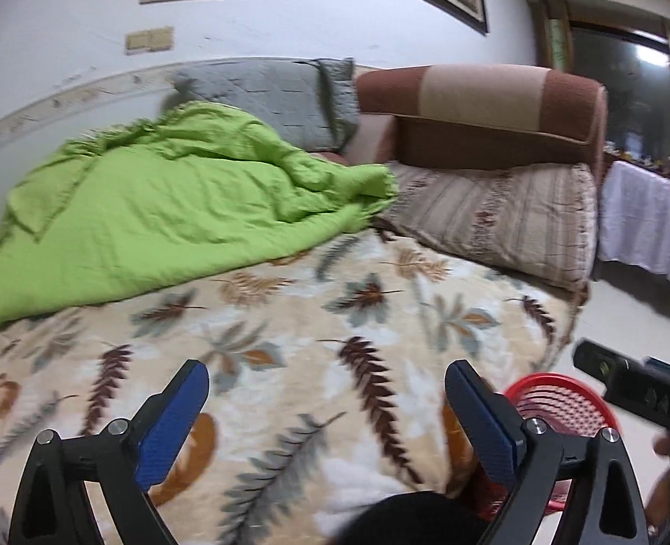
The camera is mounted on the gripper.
### Estimate, in the real 3D scene, the distance from pixel (541, 479) to pixel (563, 271).
The vector from pixel (541, 479) to pixel (563, 271) has a length of 619 millimeters.

### How much farther from the camera is pixel (112, 84) than pixel (563, 271)?
The extra depth of pixel (112, 84) over pixel (563, 271) is 135 millimeters.

### depth of pixel (133, 98)
Relative to the camera, pixel (133, 98) sits at a depth of 693 millimeters.

### Camera-wise, pixel (349, 93) or pixel (541, 479), which is closer?
Looking at pixel (349, 93) and pixel (541, 479), what sits nearer the lens is pixel (541, 479).

### What's the spatial distance between pixel (349, 93) and pixel (551, 134)?
The distance separating pixel (349, 93) and pixel (551, 134) is roughly 690 millimeters.

### How far from the camera would you say pixel (551, 134) is?
Pixel (551, 134) appears at a camera distance of 555 millimeters.

### Work out how far pixel (112, 84) is from pixel (252, 527).
The distance separating pixel (112, 84) and pixel (252, 527) is roughly 1154 millimeters.

